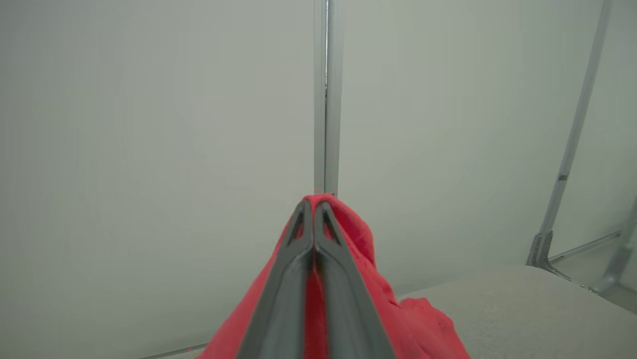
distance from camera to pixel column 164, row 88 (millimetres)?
It's 386 mm away.
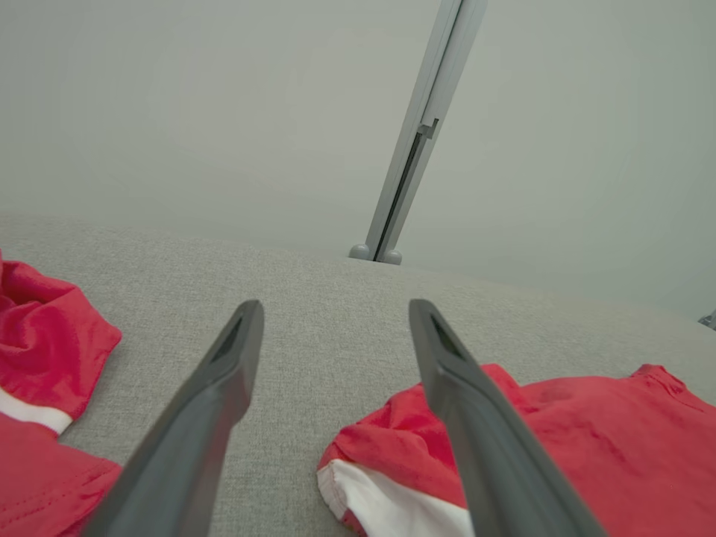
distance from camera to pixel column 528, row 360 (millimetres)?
It's 321 mm away.
